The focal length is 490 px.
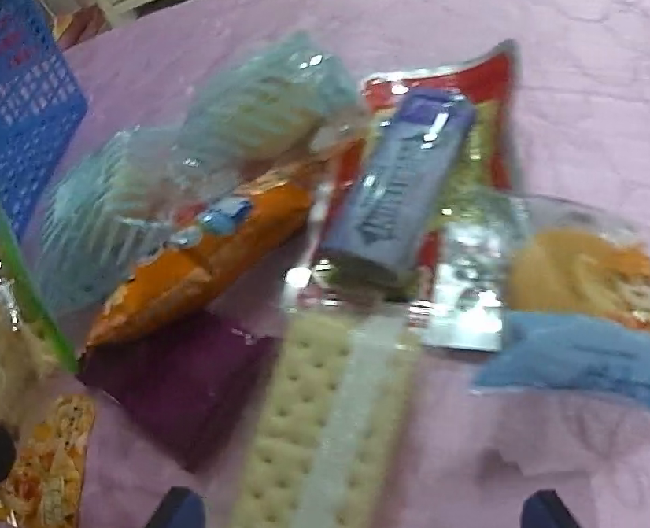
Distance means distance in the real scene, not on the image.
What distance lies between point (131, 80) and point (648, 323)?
1.185 ft

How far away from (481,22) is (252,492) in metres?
0.288

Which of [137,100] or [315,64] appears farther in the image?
[137,100]

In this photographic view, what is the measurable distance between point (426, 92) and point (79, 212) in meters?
0.152

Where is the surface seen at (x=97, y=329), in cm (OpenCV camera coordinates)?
(-8.4, 2.1, 16.3)

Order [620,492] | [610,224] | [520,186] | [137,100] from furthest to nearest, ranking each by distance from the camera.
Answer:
[137,100] > [520,186] > [610,224] > [620,492]

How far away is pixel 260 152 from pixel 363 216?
0.060m

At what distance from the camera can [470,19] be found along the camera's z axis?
0.272 m

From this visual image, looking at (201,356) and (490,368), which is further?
(201,356)

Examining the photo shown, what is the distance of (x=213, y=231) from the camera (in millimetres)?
164

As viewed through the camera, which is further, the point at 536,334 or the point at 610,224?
the point at 610,224

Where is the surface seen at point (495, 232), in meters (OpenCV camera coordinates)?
(0.061, -0.013, 0.167)

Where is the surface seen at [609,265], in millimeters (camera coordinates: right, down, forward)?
(90, -3, 135)

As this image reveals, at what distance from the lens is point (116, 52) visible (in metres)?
0.379

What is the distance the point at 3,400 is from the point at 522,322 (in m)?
0.136

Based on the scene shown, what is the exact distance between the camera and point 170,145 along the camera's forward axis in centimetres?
21.1

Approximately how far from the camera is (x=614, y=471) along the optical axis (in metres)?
0.122

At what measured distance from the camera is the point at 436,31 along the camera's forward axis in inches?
10.62

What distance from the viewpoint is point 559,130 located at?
0.204 metres

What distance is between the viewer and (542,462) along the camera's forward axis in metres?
0.131

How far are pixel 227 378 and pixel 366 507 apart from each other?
0.065 meters

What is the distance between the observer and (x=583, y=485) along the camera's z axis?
123mm

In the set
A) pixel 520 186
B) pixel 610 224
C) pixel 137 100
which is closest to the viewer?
pixel 610 224
